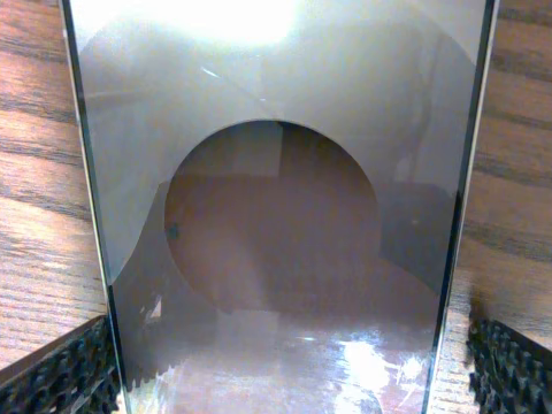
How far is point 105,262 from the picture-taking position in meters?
0.086

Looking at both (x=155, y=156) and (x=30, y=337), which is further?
(x=30, y=337)

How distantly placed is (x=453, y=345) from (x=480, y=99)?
62 mm

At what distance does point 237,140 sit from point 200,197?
0.014 metres

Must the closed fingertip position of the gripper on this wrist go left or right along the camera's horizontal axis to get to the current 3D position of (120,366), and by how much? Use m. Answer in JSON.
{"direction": "left", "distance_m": 0.045}

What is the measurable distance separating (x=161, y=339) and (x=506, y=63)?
0.321 ft

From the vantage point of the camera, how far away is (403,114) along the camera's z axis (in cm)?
6.9

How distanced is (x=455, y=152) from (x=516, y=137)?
18 mm

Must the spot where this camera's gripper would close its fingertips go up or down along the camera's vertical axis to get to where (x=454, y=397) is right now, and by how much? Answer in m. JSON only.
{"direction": "down", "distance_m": 0.018}

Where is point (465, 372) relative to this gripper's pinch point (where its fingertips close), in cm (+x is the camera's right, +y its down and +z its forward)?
(4.3, 1.0, 0.0)

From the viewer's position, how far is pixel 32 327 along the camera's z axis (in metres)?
0.105

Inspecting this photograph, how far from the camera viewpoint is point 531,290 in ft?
0.282

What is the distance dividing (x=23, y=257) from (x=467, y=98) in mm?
109

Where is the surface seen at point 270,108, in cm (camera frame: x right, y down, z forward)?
(-0.1, -1.9, 7.1)

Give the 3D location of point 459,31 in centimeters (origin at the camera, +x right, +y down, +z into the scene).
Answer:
(3.2, -3.1, 6.3)

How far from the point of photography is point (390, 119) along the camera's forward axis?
0.228 ft

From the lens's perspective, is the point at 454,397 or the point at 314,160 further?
the point at 454,397

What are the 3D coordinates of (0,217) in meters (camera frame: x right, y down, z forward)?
(-0.066, 0.003, 0.095)

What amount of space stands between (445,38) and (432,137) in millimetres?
18

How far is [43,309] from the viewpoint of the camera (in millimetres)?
102

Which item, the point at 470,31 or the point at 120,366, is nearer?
the point at 470,31

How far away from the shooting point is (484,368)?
8.4 cm

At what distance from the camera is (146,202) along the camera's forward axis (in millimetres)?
80

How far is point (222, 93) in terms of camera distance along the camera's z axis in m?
0.071

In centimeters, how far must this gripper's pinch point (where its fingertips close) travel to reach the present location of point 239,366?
1.7
